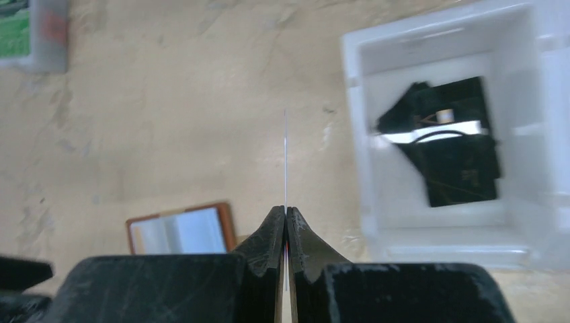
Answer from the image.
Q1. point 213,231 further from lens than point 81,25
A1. Nope

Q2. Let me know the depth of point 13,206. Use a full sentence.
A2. The distance from the camera to point 13,206 is 0.462 m.

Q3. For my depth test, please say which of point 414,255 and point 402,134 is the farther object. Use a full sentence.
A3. Between point 414,255 and point 402,134, the one lying at greater depth is point 402,134.

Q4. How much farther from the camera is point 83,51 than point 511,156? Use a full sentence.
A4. Along the viewing axis, point 83,51 lies beyond point 511,156 by 0.174 m.

